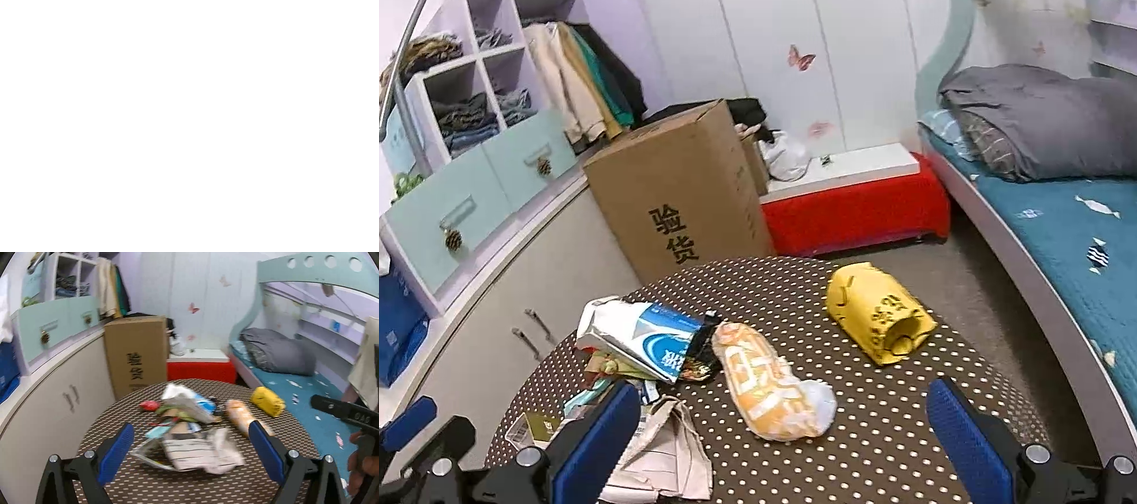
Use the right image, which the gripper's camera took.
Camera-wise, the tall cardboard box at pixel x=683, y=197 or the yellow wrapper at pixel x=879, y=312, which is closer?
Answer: yellow wrapper
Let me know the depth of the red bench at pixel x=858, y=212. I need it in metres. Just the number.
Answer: 1.43
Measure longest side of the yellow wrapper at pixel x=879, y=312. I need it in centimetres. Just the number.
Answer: 10
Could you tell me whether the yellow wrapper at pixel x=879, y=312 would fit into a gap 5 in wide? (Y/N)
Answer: Y.
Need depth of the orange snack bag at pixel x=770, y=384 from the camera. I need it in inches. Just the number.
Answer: 10
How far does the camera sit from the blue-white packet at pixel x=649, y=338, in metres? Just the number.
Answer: 0.32
